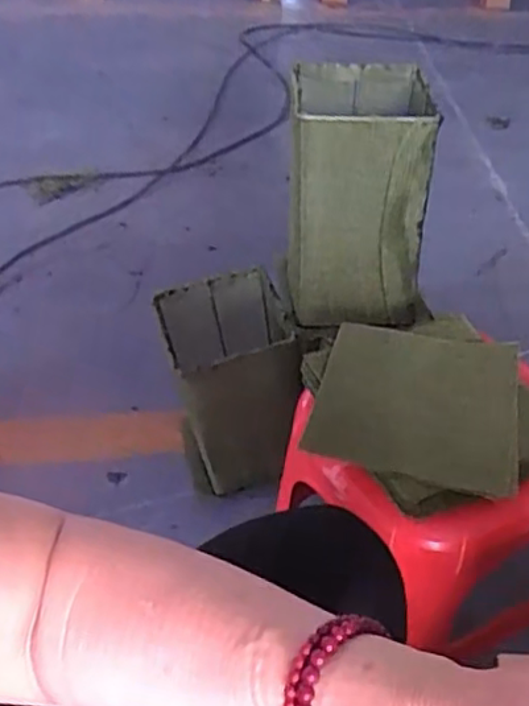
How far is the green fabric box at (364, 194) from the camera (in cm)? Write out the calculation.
Opposite edges: (369, 62), (364, 323)
Physical span: about 29.5 cm
Apparent span = sqrt((369 - 364)^2 + (323 - 62)^2) = 261 px
Focal length: about 760 px
Distance from the camera = focal length * physical span / apparent span = 760 * 29.5 / 261 = 85.9 cm
